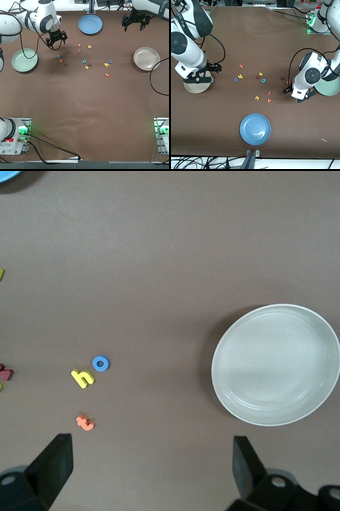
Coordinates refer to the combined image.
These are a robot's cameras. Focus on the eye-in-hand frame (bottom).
**Question:** How far forward of the tool tip is the beige plate at x=276, y=364, along the tool axis (centimetres)? Tell me briefly.
**Answer:** 27.2 cm.

**Question:** Should the TCP slide left or right to align with the beige plate at x=276, y=364? Tell me briefly.
**Answer:** The beige plate at x=276, y=364? right.

